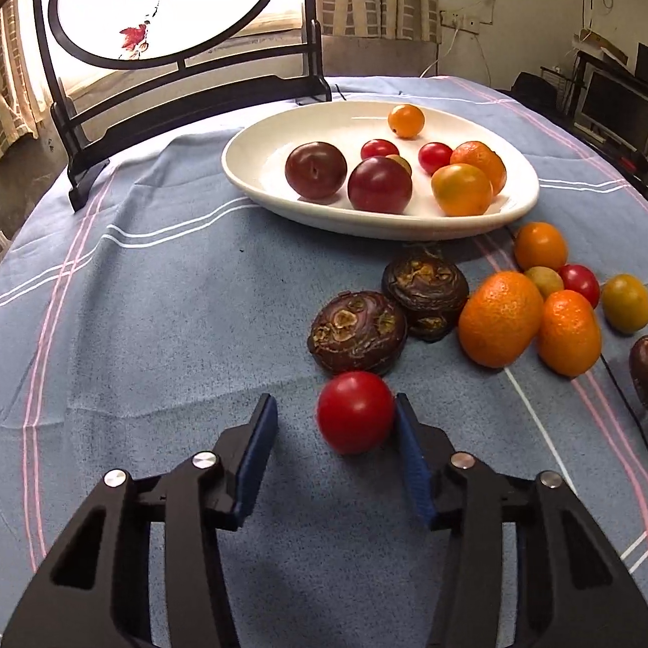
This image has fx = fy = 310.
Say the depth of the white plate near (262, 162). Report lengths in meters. 0.231 meters.
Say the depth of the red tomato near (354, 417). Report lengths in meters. 0.099 meters.
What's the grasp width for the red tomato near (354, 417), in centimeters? roughly 2.7 centimeters
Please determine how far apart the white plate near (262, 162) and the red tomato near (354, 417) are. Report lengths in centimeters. About 22.4 centimeters.
